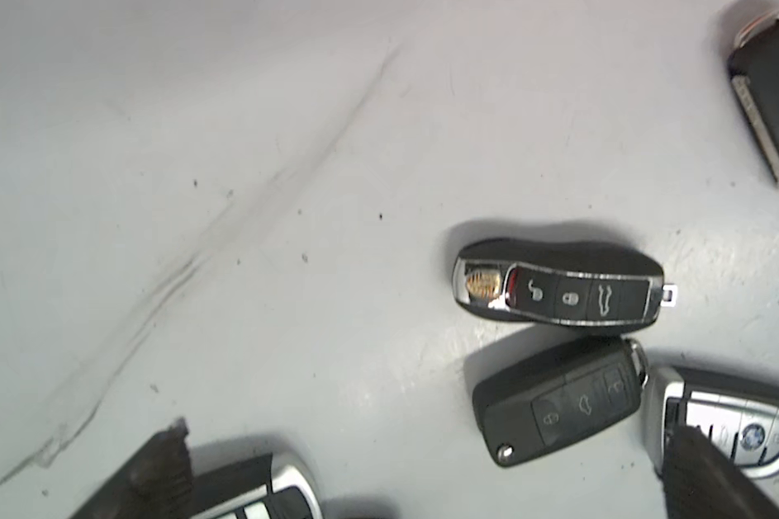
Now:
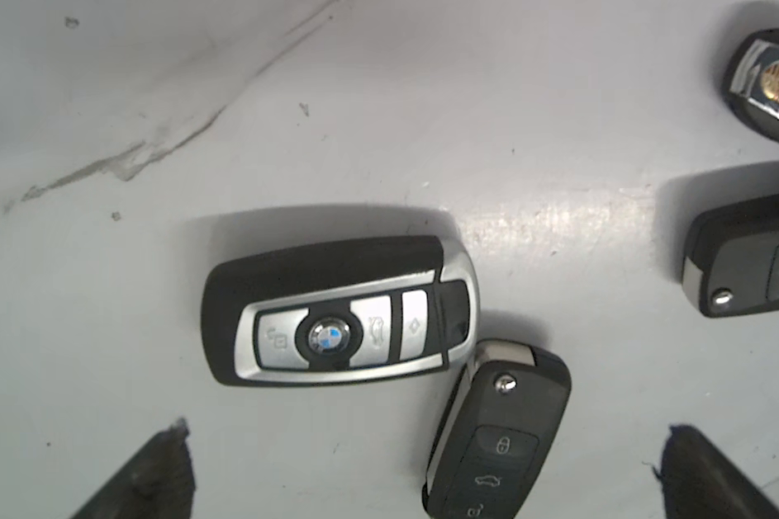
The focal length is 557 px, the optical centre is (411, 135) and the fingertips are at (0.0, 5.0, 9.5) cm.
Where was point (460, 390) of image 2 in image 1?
out of view
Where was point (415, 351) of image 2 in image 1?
out of view
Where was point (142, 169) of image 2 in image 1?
[55, 457]
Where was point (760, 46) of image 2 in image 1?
[461, 263]
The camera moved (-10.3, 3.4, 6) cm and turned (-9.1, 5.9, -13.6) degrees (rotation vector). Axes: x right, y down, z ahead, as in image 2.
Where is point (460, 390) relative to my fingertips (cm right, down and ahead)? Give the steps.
Match in image 1: out of view, so can't triangulate
Depth by eye ≈ 17.3 cm
Right of the camera ≈ 1.5 cm
Down from the camera ≈ 7.4 cm
Offset = (right, down, depth) − fingertips = (1.5, 7.4, 17.3) − (0.0, 5.0, 9.5) = (1.5, 2.4, 7.8) cm
Would closing now pinch that exact spot? no
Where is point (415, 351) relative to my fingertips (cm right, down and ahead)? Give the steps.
Match in image 1: out of view, so can't triangulate
Depth by eye ≈ 15.7 cm
Right of the camera ≈ 0.1 cm
Down from the camera ≈ 5.7 cm
Offset = (right, down, depth) − fingertips = (0.1, 5.7, 15.7) − (0.0, 5.0, 9.5) = (0.1, 0.7, 6.2) cm
Would closing now pinch that exact spot? no
